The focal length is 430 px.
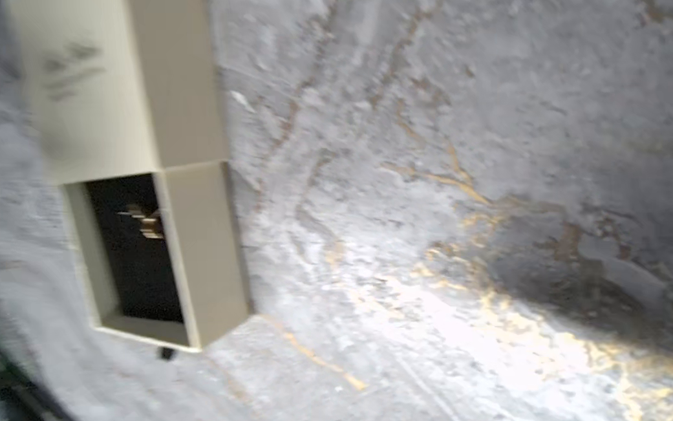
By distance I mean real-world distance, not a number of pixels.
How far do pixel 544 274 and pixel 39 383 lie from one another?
39.0 centimetres

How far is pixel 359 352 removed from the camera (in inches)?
6.36

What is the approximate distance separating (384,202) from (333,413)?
8.7 centimetres

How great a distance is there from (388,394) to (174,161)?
0.112 metres

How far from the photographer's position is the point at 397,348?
15.2 cm

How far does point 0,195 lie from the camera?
1.016ft

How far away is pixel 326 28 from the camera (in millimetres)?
147

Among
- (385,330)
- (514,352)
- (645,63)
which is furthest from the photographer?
(385,330)

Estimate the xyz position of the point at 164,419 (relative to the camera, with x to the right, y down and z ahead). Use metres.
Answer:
(-0.101, 0.115, 0.245)

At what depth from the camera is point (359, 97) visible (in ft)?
0.476

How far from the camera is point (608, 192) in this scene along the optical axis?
111mm

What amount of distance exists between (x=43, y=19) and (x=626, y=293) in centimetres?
21.6

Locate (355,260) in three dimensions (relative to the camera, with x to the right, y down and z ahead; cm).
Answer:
(0.7, 1.7, 15.5)

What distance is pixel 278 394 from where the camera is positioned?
18.9 cm

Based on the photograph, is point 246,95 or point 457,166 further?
point 246,95

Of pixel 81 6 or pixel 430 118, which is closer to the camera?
pixel 430 118

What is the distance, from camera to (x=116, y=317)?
20.8cm

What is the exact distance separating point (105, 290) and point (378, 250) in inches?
5.54

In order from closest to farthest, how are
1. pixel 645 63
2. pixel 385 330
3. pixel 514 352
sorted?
pixel 645 63
pixel 514 352
pixel 385 330

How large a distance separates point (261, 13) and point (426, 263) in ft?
0.330

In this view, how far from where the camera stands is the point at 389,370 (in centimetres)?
15.5

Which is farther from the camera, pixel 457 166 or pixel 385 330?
pixel 385 330

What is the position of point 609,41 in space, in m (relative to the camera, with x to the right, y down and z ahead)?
(0.065, -0.037, 0.107)
